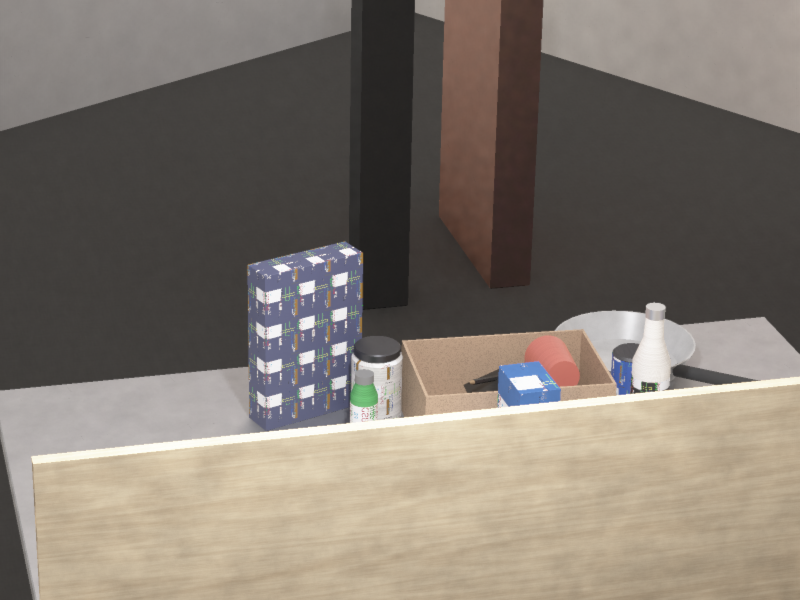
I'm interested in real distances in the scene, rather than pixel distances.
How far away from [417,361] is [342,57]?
4055 millimetres

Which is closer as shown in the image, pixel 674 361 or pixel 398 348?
pixel 398 348

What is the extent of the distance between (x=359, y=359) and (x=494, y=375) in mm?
216

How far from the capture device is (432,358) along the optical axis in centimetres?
357.9

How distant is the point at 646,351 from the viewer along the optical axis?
344.3 centimetres

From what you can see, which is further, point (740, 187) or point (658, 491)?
point (740, 187)

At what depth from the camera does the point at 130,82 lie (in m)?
7.131

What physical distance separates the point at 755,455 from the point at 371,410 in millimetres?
700

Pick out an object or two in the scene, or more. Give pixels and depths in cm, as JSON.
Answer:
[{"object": "bottle", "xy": [363, 398], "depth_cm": 345.0}, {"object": "box", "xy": [303, 333], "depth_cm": 349.7}]

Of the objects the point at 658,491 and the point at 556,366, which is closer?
the point at 658,491

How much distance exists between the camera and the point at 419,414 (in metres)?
3.445

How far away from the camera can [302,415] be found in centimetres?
355.7

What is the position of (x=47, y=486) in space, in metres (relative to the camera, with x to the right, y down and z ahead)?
(-0.435, 0.230, 2.745)

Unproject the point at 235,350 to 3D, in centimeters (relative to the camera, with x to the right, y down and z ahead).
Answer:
(-40.3, 12.4, 545.7)

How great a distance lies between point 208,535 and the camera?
2.832 m

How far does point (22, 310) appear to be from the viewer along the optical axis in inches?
222.18

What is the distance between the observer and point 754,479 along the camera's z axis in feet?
9.884

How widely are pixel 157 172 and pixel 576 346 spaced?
122.32 inches
